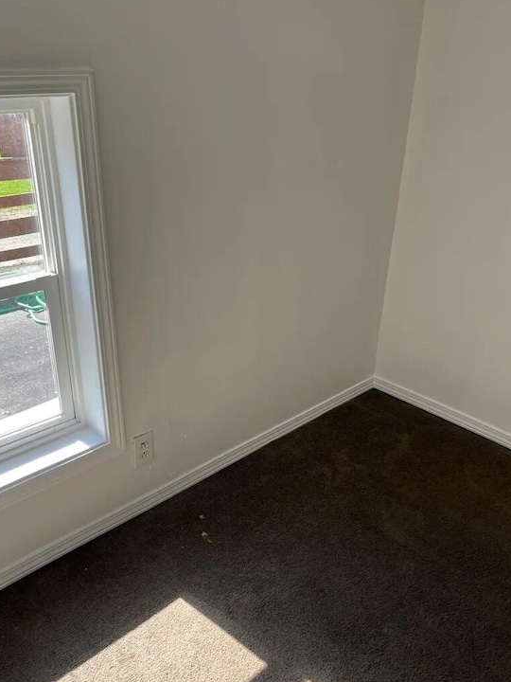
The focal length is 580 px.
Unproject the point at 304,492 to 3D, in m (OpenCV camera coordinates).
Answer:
(0.20, 0.61, 2.35)

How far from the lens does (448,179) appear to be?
257 cm

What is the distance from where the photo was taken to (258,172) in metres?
2.08

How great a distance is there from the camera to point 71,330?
1.90 meters

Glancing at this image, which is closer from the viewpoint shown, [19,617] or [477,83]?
[19,617]

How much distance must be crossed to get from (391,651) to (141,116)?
69.1 inches

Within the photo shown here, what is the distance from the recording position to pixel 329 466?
2507 mm

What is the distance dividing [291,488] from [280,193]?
1.18 m

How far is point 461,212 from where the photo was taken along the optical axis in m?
2.57

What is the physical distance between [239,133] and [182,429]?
1.12 m

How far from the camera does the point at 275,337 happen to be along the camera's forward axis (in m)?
2.46

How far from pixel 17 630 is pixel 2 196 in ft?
4.25

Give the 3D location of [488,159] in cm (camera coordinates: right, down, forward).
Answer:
(98, -76, 242)

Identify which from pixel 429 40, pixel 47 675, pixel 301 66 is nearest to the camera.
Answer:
pixel 47 675

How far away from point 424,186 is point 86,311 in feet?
5.49

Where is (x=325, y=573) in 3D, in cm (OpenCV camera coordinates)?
(24, 80, 199)

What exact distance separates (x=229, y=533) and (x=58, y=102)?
154 cm

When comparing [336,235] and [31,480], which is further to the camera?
[336,235]

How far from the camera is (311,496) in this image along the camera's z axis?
233cm

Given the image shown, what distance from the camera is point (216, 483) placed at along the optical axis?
2.38 m

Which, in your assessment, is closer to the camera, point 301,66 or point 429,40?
point 301,66

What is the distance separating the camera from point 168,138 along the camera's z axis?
1784mm

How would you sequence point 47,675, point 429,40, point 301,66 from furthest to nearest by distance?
point 429,40 > point 301,66 > point 47,675
